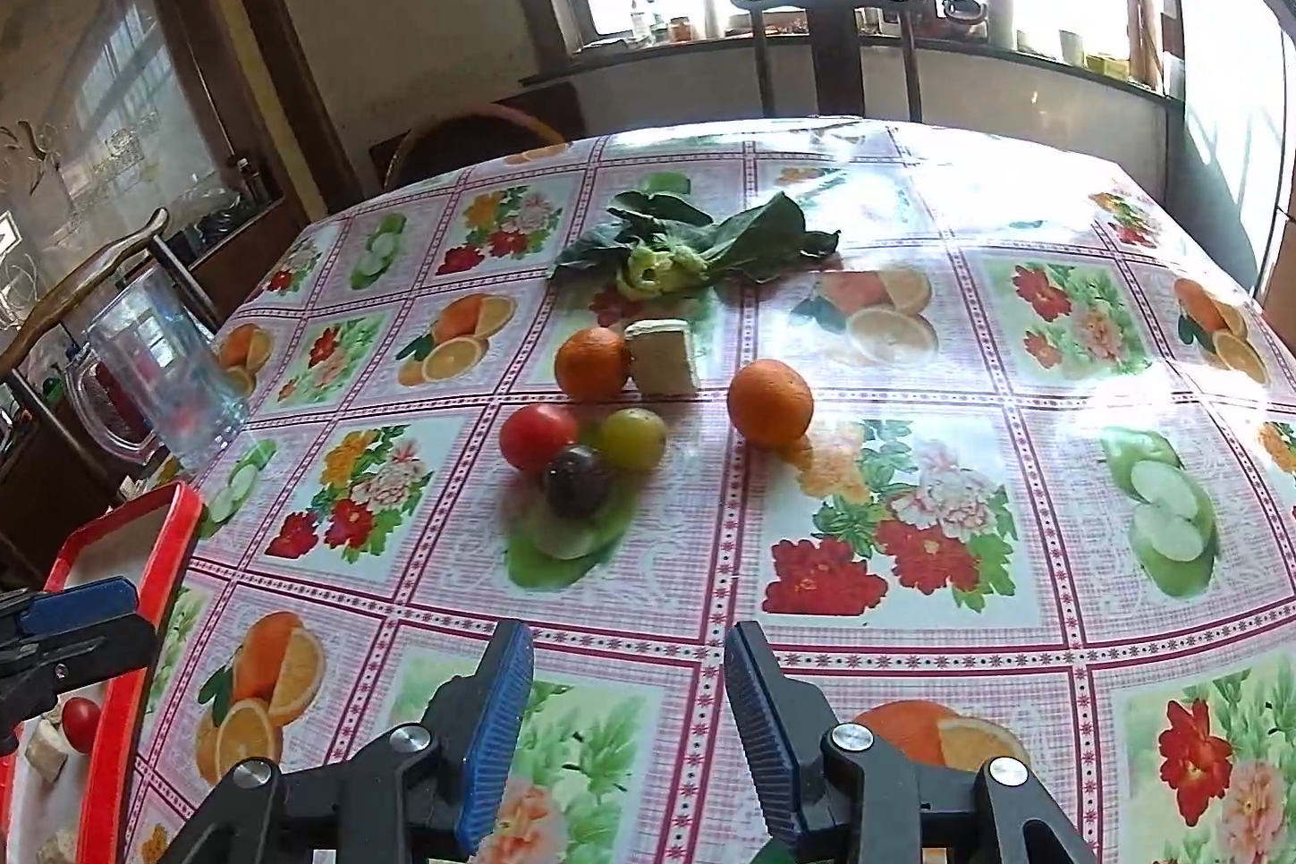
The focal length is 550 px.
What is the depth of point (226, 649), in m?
0.209
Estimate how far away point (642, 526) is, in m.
0.205
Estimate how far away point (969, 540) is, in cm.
16.5
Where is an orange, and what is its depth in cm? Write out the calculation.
Pixel: (593, 362)
Edge pixels: (554, 365), (630, 365)
Span in the image = 630 − 554 = 76 px
Physical span ≈ 3.5 cm
Depth = focal length × physical span / span in the image = 550 × 3.5 / 76 = 25.3 cm
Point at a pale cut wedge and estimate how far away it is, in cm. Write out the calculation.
Pixel: (663, 356)
Edge pixels: (654, 320), (664, 398)
Span in the image = √((664 − 654)² + (398 − 320)²) = 79 px
Physical span ≈ 3.5 cm
Depth = focal length × physical span / span in the image = 550 × 3.5 / 79 = 24.4 cm
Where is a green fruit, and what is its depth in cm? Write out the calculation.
Pixel: (631, 438)
Edge pixels: (597, 427), (665, 452)
Span in the image = √((665 − 597)² + (452 − 427)²) = 72 px
Physical span ≈ 2.8 cm
Depth = focal length × physical span / span in the image = 550 × 2.8 / 72 = 21.4 cm
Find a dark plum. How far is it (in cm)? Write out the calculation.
Pixel: (578, 481)
Edge pixels: (560, 451), (593, 516)
Span in the image = √((593 − 560)² + (516 − 451)²) = 73 px
Physical span ≈ 2.7 cm
Depth = focal length × physical span / span in the image = 550 × 2.7 / 73 = 20.3 cm
